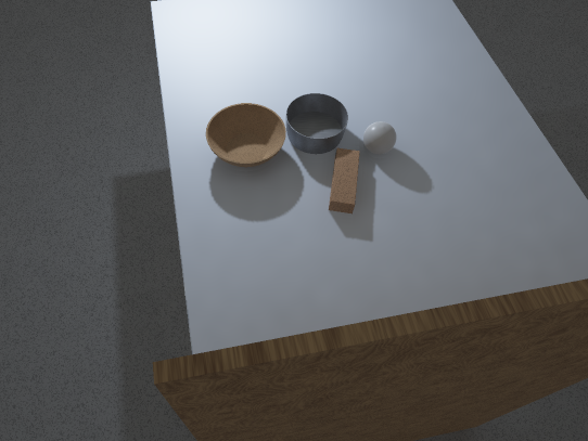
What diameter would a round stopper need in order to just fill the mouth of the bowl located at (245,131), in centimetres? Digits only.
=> 15.5
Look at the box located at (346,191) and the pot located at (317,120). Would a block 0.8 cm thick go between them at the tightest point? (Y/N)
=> Y.
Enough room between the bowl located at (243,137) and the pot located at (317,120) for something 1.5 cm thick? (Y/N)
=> N.
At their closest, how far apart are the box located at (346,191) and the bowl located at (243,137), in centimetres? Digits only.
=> 10.8
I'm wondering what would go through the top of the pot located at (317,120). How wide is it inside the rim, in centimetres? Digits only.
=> 12.6
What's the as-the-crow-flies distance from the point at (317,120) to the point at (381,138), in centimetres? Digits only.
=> 15.9
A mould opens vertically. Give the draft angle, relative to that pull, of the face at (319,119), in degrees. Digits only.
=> 90
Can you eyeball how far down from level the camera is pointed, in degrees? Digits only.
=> 58
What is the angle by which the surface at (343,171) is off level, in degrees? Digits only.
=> 0
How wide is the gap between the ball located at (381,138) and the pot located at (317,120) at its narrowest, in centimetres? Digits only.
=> 3.9
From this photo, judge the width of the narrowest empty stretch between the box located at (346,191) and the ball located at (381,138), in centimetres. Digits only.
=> 2.3
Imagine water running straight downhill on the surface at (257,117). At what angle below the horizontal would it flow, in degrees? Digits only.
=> 57
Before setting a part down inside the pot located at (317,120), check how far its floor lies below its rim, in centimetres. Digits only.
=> 5.0
